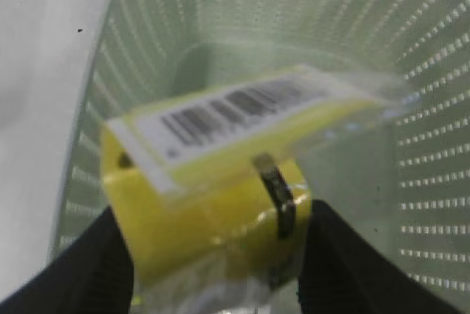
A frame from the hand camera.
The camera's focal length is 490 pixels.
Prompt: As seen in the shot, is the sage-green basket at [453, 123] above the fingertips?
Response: Yes

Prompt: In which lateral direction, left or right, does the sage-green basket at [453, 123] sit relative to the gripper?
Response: Right

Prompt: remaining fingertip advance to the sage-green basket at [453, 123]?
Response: 8.3 centimeters

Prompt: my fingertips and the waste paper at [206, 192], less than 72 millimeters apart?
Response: Yes

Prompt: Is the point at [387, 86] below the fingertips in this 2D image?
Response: No

